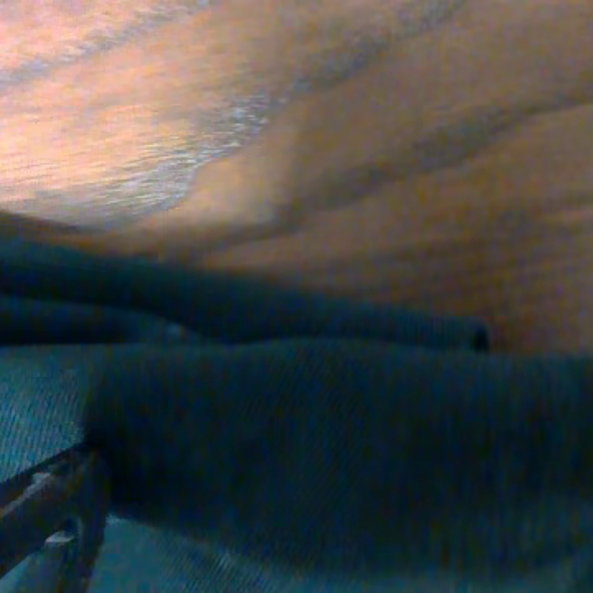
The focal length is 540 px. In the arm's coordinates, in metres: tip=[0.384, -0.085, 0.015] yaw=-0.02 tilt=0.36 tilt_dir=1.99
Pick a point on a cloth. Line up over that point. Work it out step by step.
Cloth: pixel (345, 453)
Spot straight below the gripper: (363, 490)
Gap right in the image ~ -0.003 m
Gap up in the image ~ 0.008 m
Image right, in the arm's axes = (cos(yaw), sin(yaw)) = (cos(-0.02), sin(-0.02)) = (1.000, -0.020)
Image up, in the arm's axes = (-sin(yaw), cos(yaw)) = (0.020, 1.000)
Move = gap right * image right + gap up * image up = -0.003 * (1.000, -0.020) + 0.008 * (0.020, 1.000) = (-0.003, 0.008) m
New position = tip + move = (0.384, -0.085) + (-0.003, 0.008) = (0.381, -0.077) m
Length of the move = sqrt((-0.003)**2 + 0.008**2) = 0.009 m
Lined up before the move (within 0.02 m)? 0.009 < 0.02, so yes
